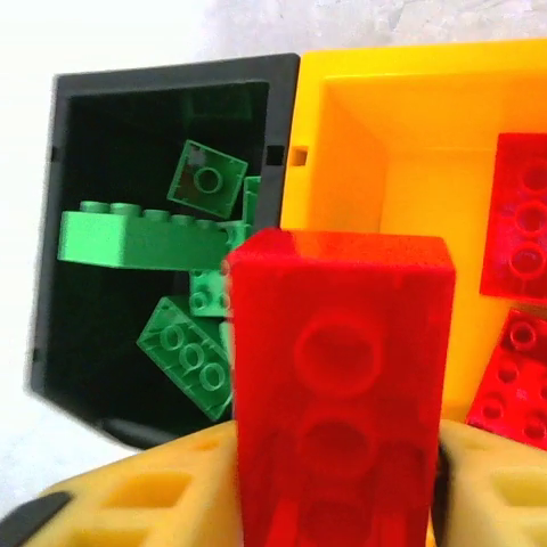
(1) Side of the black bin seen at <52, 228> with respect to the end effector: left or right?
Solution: left
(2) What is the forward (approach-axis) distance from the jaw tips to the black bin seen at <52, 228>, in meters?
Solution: approximately 0.114 m
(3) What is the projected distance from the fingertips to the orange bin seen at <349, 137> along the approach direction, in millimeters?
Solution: approximately 104 mm
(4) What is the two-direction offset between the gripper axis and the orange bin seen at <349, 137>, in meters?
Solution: 0.004 m to the right, then 0.045 m up
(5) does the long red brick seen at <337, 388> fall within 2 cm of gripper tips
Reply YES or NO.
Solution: NO
